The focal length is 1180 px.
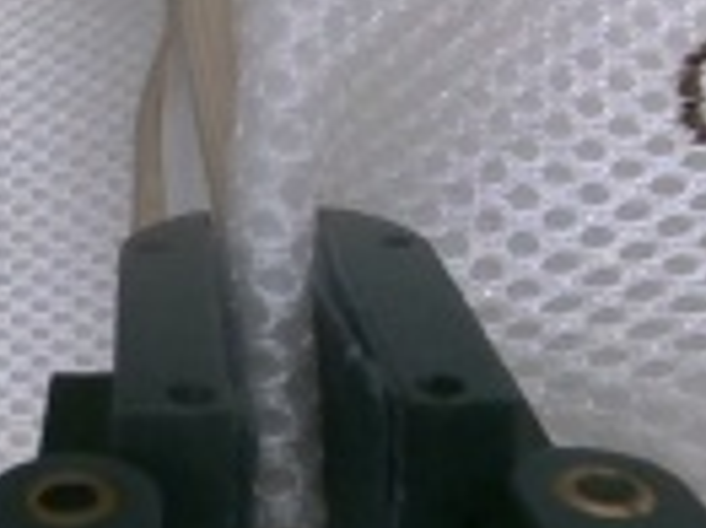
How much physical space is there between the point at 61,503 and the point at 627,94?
0.398 ft

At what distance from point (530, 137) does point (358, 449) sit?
0.09 metres

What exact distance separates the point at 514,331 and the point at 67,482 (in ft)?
0.29

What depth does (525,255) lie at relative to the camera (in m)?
0.15

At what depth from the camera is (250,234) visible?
9.6cm

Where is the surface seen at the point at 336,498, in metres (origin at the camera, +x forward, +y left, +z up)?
(0.088, 0.002, -0.017)

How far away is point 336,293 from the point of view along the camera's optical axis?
0.09m

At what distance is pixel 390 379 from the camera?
0.259ft

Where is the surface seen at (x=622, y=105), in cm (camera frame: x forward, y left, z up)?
(17.0, -3.6, 2.2)

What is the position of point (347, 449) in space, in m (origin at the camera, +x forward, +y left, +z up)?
(0.086, 0.001, -0.013)

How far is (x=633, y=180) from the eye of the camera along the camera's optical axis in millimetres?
163

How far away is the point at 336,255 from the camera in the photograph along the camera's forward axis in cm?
9.4

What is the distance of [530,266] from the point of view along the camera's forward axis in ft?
0.51

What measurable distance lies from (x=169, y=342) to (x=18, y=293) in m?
0.10

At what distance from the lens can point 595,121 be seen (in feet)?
0.55

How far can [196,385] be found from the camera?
79 millimetres

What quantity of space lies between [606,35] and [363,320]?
0.10m
